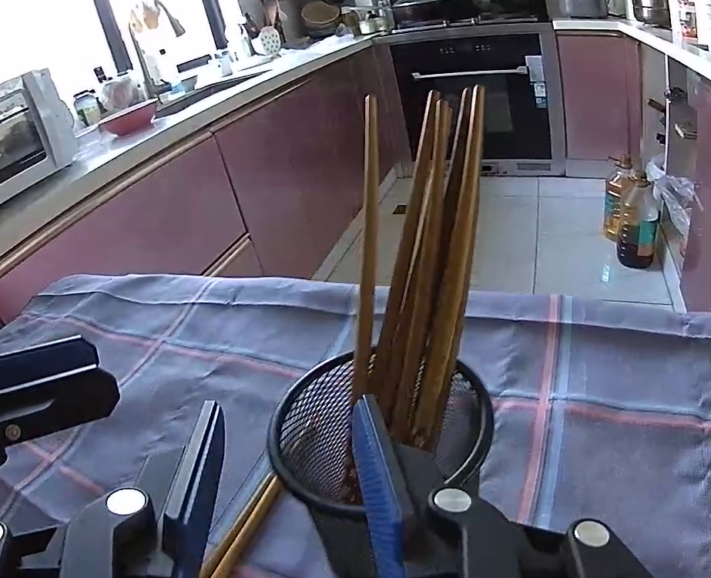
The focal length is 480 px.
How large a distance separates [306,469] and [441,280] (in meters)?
0.096

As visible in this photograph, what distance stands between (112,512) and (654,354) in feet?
1.070

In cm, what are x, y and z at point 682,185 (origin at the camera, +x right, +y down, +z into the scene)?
(109.7, -33.7, 126.3)

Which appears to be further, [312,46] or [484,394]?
[312,46]

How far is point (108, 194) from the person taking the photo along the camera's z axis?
2.750ft

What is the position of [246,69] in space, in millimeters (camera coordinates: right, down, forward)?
(-435, -936, 1820)

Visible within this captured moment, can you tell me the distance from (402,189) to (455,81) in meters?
0.631

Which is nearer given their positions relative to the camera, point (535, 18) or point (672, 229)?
point (672, 229)

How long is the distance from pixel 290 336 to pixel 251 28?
2226 millimetres

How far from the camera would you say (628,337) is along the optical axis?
29.4 cm

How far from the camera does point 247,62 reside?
1983 mm

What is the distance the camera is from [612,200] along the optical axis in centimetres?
159.5

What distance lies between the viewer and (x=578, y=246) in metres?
1.706

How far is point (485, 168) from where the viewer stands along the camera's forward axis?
235.0cm

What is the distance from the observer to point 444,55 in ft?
6.796

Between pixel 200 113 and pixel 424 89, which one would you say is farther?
pixel 424 89

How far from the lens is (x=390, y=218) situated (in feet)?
7.153

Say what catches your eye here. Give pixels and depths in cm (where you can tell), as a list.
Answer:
- checked blue-grey cloth (669, 458): 21.6 cm
- black mesh cup (330, 512)
